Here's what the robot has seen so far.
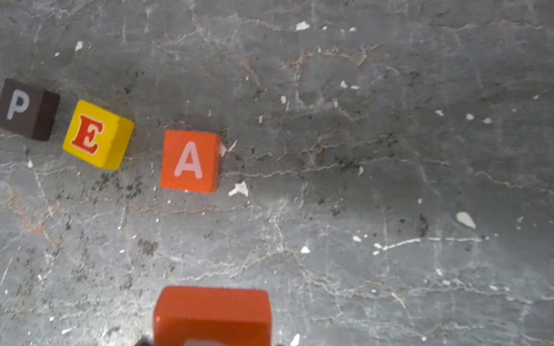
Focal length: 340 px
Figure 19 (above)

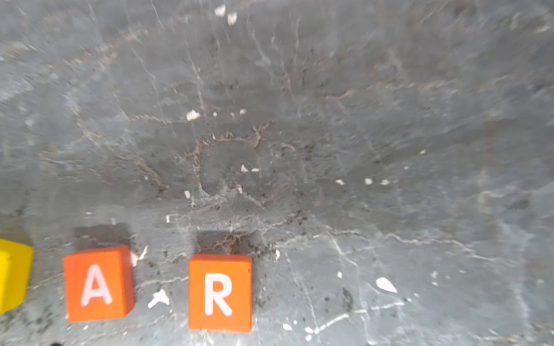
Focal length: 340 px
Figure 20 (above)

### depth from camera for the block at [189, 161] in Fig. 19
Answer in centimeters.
17.5

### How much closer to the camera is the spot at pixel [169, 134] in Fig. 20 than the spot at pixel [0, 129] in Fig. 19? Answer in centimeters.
2.6

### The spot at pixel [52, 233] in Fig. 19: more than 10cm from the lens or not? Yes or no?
Yes.

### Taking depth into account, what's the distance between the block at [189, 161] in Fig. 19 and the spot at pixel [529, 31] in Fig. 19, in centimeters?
17.4

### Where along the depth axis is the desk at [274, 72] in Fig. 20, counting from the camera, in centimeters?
17.5

